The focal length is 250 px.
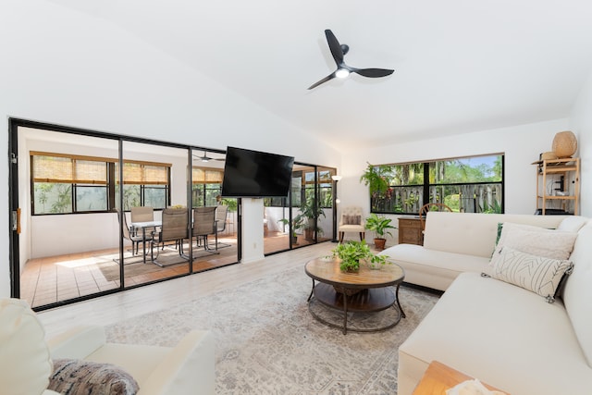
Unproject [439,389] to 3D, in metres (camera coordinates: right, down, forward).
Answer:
(0.53, 0.70, 0.90)

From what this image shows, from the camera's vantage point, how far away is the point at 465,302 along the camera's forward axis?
176 centimetres

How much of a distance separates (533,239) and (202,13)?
392 centimetres

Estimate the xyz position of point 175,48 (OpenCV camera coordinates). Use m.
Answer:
(-1.60, -1.97, 3.27)

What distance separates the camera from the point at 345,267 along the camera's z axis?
8.04 feet

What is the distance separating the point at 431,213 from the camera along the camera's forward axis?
11.8 feet

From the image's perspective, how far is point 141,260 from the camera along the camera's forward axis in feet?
13.8

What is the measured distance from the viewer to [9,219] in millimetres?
2449

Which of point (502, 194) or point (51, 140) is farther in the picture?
point (502, 194)

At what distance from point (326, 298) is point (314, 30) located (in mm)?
2855

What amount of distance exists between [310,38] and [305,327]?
306cm

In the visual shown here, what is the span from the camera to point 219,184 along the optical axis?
14.3ft

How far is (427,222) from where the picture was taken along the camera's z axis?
3557mm

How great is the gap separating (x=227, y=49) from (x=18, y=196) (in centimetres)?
282

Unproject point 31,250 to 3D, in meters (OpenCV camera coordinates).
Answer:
(-4.41, 0.88, 4.11)

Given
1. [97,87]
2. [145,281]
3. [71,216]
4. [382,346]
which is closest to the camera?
[382,346]

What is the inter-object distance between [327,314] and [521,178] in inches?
168

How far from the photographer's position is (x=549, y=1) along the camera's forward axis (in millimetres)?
2074

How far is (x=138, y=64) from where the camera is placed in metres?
3.14

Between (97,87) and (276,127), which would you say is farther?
(276,127)

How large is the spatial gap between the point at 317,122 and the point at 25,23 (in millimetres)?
4006

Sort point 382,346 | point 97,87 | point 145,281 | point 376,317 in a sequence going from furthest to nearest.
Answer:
1. point 145,281
2. point 97,87
3. point 376,317
4. point 382,346
